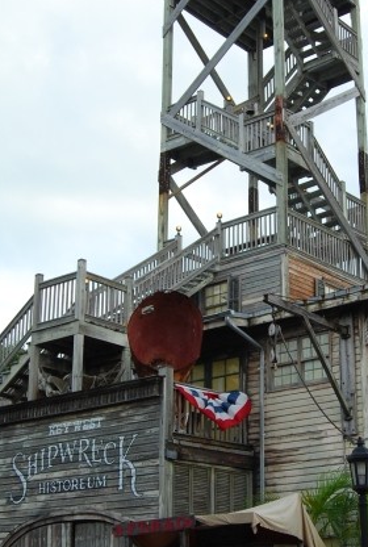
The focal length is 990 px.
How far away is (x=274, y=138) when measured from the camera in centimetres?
2512

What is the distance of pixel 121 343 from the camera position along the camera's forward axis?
69.7 ft

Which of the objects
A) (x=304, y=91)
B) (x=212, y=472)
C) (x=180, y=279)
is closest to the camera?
(x=212, y=472)

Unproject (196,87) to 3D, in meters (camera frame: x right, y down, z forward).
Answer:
(0.36, -5.10, 27.46)

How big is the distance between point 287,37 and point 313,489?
1402cm

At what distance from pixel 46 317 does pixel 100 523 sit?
4968 mm

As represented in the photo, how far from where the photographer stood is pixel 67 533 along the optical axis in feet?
65.0

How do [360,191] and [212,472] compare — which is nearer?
[212,472]

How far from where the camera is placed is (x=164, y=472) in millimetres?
18248

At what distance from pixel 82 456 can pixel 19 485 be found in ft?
7.39

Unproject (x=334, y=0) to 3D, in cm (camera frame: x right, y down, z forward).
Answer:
(446, -806, 2941)

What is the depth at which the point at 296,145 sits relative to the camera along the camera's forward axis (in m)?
25.3

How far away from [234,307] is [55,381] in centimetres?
452

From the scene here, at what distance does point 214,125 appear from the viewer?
86.6 ft

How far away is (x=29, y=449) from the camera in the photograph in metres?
21.3

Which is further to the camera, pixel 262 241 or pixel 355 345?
pixel 262 241

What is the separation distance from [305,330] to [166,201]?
7456mm

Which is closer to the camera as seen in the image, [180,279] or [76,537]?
[76,537]

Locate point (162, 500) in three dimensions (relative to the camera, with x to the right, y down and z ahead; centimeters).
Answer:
(-39, 415, 1806)

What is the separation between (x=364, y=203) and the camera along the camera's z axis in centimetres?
2670

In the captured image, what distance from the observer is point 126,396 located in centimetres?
1930

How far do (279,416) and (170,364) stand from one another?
2.84 m

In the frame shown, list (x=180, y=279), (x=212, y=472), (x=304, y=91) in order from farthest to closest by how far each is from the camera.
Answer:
1. (x=304, y=91)
2. (x=180, y=279)
3. (x=212, y=472)
